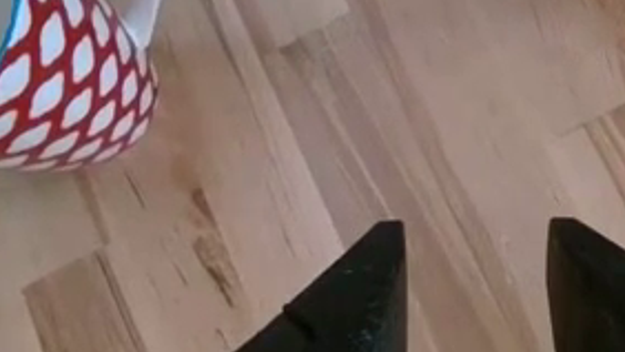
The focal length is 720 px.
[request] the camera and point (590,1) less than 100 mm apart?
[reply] no
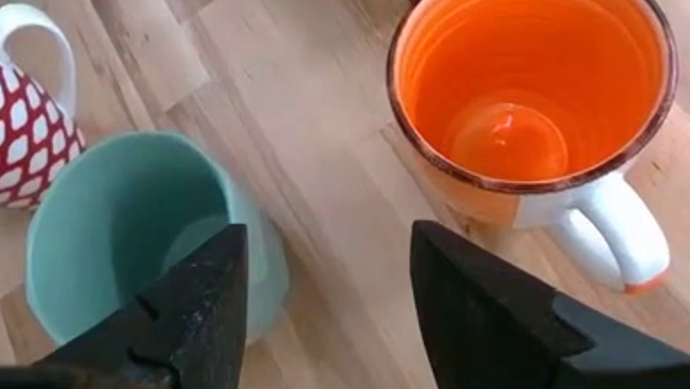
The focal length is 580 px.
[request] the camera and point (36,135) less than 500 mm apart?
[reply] yes
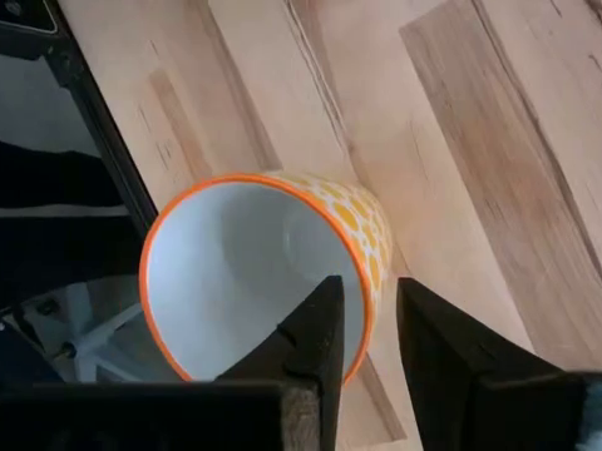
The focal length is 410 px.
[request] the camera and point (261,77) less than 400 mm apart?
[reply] yes
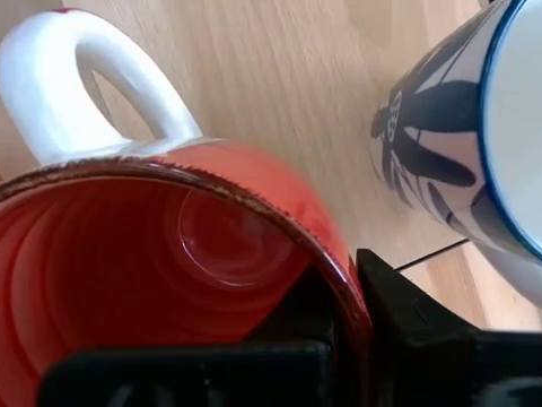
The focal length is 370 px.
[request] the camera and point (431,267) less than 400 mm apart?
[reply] yes
